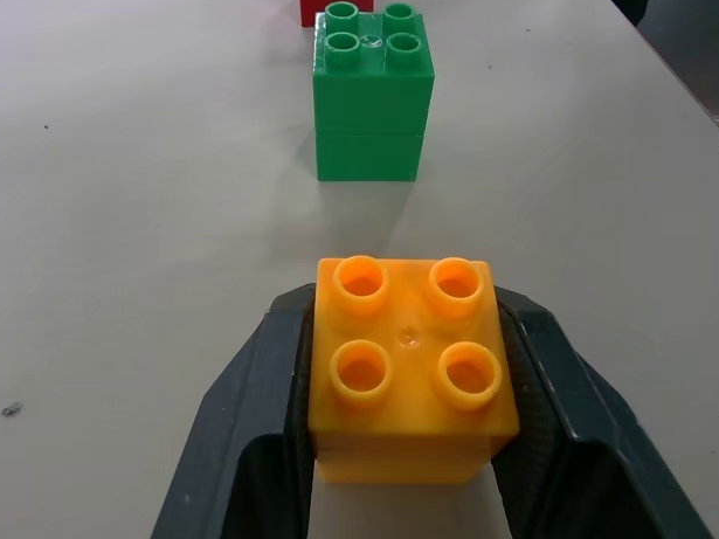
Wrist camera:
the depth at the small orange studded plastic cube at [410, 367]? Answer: Roughly 76mm from the viewpoint.
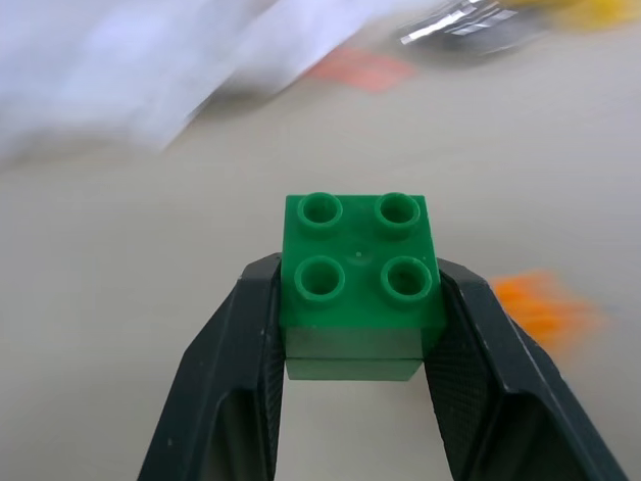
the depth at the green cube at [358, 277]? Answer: Roughly 80mm from the viewpoint.
